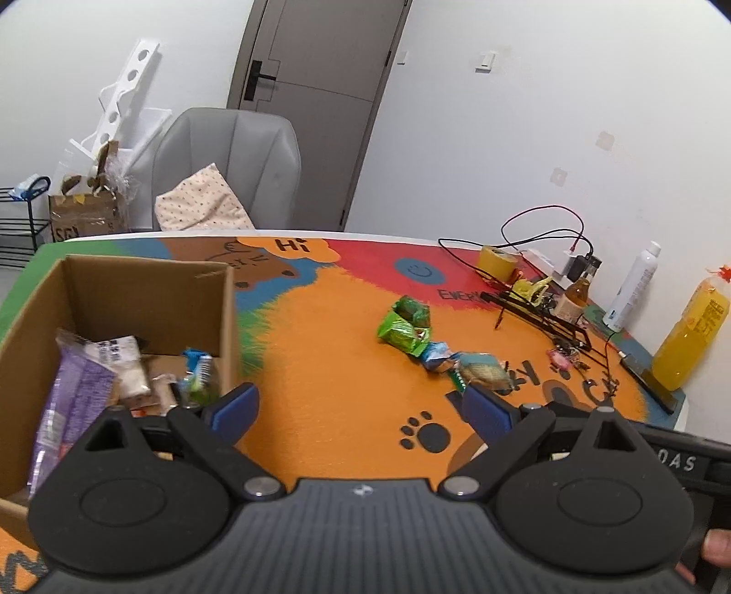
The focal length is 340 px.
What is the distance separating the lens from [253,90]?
1524mm

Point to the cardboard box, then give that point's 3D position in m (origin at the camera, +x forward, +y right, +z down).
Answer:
(137, 293), at (0.236, -0.185, -0.011)

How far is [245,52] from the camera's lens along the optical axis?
4.468 ft

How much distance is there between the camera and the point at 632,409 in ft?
1.35

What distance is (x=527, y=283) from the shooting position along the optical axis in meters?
0.58

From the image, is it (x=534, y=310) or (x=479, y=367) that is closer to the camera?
(x=479, y=367)

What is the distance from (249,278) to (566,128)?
102.7 centimetres

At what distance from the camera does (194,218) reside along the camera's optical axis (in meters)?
0.91

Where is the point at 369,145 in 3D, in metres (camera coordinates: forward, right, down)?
(1.955, 0.046, -0.994)

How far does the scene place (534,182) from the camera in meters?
0.97

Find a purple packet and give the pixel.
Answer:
(69, 402)

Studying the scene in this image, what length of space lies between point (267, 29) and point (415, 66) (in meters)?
0.84

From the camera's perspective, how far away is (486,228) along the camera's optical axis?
1.18 metres

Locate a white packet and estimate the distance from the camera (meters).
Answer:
[121, 366], 0.214 meters

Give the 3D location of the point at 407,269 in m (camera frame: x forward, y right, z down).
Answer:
(0.588, 0.079, -0.064)

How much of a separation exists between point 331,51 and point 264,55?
388mm

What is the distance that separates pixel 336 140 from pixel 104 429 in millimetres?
2117

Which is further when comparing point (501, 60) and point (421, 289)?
point (501, 60)

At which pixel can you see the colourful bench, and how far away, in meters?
(329,329), 0.392 meters

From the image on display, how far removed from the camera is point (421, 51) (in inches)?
56.30

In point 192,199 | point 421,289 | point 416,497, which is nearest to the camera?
point 416,497
